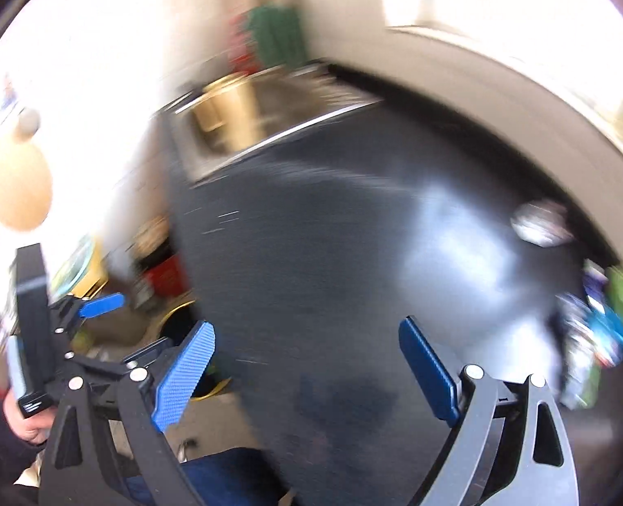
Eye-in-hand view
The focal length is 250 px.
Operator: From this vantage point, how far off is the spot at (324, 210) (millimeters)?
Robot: 311 mm
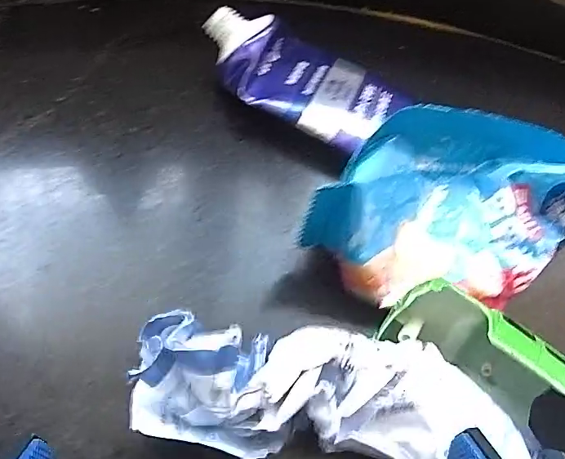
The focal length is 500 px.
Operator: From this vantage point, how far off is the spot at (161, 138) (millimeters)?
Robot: 178 mm
